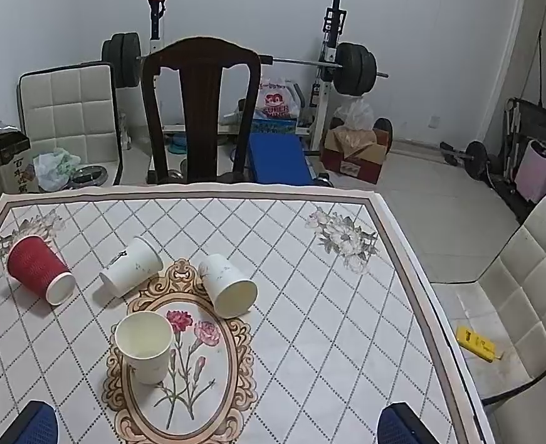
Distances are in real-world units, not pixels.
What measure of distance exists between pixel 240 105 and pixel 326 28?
71.3 centimetres

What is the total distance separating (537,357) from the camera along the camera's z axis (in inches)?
34.64

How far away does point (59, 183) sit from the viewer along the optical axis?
1.261 m

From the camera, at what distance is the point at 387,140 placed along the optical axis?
2359mm

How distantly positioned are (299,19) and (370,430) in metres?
2.320

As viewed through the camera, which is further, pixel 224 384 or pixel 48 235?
pixel 48 235

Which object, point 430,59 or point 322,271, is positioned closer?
point 322,271

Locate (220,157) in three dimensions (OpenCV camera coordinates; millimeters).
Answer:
(-280, -365, 2126)

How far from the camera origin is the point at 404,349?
57.8 cm

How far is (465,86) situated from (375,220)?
244.2 cm

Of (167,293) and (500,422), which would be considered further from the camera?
(500,422)

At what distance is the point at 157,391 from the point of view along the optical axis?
1.519 feet

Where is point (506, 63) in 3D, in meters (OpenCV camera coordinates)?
(1.846, -1.316, 2.454)

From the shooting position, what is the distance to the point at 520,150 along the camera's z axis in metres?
2.538

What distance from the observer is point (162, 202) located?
78.7cm

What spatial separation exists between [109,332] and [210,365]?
16.5 centimetres

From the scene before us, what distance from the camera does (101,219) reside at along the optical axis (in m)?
0.724
